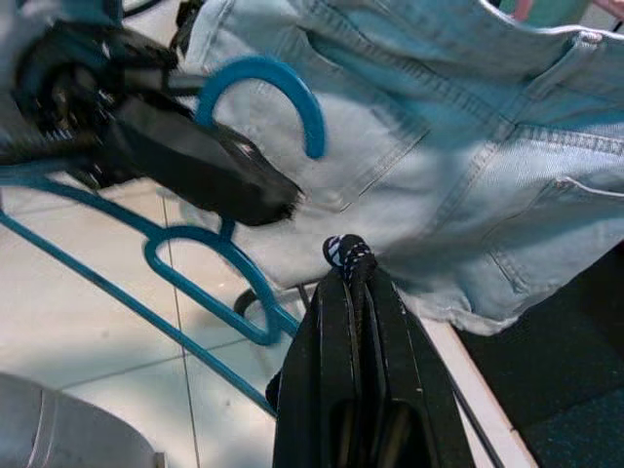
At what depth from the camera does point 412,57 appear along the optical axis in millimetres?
226

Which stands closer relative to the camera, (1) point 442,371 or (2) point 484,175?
(1) point 442,371

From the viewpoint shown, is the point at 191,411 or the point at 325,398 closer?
the point at 325,398

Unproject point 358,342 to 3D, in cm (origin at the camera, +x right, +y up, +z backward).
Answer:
(1.0, -2.3, -8.2)

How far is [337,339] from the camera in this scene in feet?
0.255

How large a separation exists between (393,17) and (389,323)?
0.612 feet

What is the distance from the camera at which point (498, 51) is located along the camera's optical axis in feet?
0.688

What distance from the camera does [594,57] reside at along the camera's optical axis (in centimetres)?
20.3

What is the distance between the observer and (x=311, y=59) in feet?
0.819

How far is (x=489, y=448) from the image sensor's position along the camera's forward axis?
753mm

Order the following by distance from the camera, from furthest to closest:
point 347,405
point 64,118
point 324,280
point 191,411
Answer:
1. point 191,411
2. point 64,118
3. point 324,280
4. point 347,405

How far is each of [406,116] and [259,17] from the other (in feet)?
0.361

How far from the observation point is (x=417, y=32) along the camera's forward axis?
21.1cm

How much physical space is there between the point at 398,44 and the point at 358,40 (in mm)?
24

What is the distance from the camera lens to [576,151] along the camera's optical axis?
243 millimetres

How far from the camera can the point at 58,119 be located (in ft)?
0.504

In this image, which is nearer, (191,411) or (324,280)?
(324,280)

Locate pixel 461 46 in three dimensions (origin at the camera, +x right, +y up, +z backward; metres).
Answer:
(0.080, 0.098, -0.211)

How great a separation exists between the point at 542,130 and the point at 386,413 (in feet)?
0.791

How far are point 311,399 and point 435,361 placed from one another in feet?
0.080

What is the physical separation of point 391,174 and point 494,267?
127 mm

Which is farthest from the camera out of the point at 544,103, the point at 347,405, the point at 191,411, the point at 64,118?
the point at 191,411

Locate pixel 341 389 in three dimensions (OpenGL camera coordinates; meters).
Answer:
(0.005, -0.028, -0.069)
